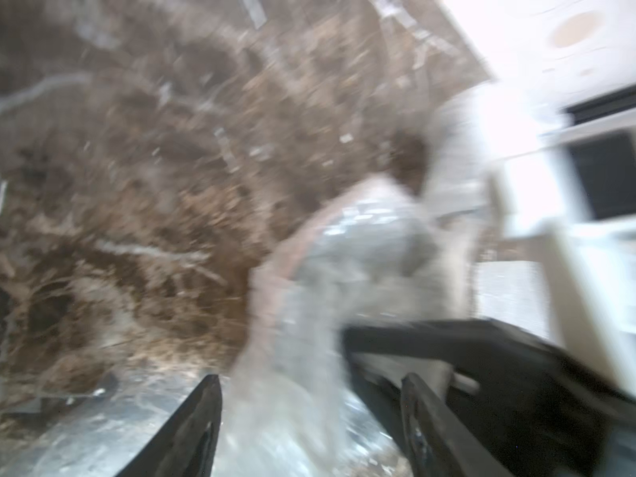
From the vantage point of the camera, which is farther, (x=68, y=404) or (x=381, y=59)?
(x=381, y=59)

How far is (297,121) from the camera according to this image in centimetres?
18.8

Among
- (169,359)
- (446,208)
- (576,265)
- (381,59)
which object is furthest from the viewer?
(381,59)

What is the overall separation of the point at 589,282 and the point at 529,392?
0.042 m

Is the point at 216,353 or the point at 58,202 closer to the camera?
the point at 58,202

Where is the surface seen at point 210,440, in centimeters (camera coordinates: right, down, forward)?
(-3.5, 6.1, 8.5)

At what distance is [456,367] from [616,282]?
0.061m

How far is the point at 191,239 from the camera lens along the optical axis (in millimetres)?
138

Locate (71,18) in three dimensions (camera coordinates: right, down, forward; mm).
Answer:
(-107, -90, 112)

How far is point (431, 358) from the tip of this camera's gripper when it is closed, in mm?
53

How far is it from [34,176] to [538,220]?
197 mm

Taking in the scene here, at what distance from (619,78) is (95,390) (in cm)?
81.8

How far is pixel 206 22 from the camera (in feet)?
0.494

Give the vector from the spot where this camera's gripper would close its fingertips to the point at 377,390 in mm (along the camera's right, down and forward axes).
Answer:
(31, 17, 32)

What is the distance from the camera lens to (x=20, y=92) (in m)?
0.101

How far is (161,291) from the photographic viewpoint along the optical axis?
0.127m

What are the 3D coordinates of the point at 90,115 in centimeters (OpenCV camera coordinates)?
(-10.1, -5.1, 11.4)

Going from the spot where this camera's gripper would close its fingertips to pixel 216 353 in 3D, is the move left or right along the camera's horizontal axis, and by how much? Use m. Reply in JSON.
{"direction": "left", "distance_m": 0.051}

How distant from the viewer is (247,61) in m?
0.166

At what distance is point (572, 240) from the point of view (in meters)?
0.100

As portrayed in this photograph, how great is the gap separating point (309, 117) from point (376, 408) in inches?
6.87

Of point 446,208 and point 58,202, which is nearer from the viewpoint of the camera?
point 58,202

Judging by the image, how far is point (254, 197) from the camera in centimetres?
16.2

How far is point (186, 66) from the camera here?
142mm

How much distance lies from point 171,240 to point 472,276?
34.8cm

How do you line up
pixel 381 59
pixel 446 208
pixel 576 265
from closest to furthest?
1. pixel 576 265
2. pixel 446 208
3. pixel 381 59

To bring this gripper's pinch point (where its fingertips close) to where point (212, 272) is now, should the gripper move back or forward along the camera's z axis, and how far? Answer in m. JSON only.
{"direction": "forward", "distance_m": 0.048}
